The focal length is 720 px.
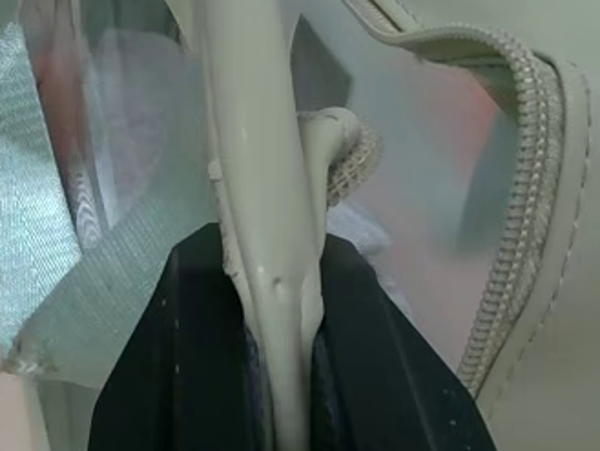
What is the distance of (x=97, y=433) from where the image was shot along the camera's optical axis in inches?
2.37

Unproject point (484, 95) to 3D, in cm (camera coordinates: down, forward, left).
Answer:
(-1.7, 10.0, -2.4)

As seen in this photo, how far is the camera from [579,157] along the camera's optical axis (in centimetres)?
9.0

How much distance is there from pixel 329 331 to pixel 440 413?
12 millimetres

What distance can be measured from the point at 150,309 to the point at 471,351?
4.1 cm

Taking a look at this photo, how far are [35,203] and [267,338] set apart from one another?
0.12m

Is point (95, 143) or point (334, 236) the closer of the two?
point (334, 236)

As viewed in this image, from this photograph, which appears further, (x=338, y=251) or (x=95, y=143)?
(x=95, y=143)

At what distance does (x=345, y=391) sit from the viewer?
0.06m

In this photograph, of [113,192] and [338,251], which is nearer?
[338,251]

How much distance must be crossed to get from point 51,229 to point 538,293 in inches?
4.55

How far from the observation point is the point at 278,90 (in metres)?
0.08

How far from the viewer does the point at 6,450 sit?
0.18 metres

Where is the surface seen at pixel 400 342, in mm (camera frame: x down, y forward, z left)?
(11, 70, -9)

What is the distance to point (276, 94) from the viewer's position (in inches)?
3.28

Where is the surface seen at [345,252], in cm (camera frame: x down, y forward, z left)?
(0.3, 8.1, -0.5)

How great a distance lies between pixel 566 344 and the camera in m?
0.10

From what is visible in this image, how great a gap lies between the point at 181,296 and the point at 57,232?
4.25 inches

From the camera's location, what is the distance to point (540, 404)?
4.02 inches

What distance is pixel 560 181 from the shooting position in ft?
0.30
